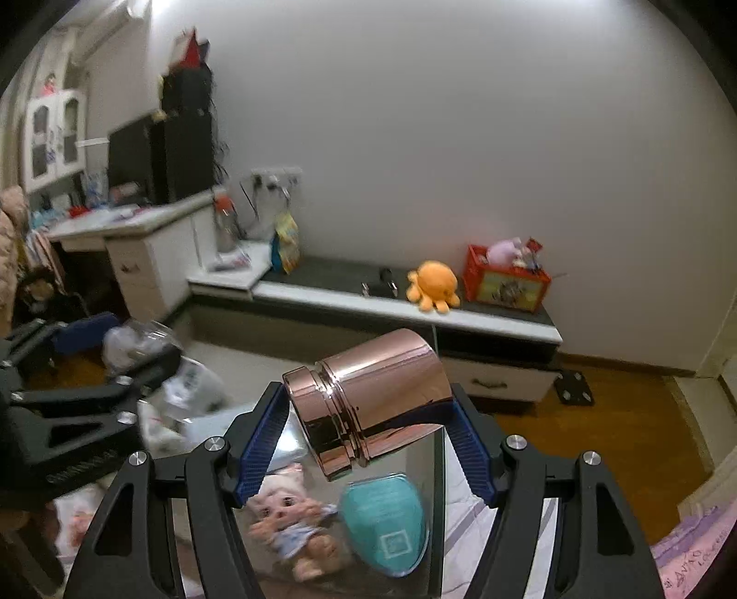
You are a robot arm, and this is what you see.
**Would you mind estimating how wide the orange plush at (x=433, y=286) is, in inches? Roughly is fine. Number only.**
7

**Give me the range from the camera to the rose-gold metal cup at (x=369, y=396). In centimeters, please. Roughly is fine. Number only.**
9

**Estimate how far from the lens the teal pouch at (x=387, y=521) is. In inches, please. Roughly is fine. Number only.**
5

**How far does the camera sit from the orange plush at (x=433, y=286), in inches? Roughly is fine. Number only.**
36

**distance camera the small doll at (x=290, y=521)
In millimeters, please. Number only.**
127

